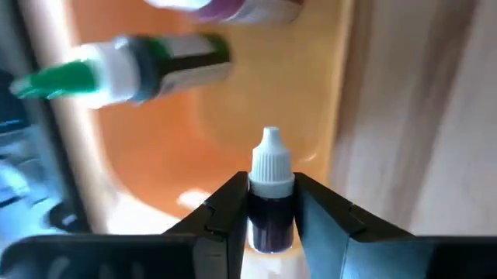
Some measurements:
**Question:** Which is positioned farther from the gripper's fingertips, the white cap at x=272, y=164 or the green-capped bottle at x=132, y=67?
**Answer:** green-capped bottle

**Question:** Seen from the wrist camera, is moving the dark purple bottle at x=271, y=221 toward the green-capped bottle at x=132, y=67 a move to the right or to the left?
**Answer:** left

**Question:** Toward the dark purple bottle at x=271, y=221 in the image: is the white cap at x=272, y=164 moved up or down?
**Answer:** down

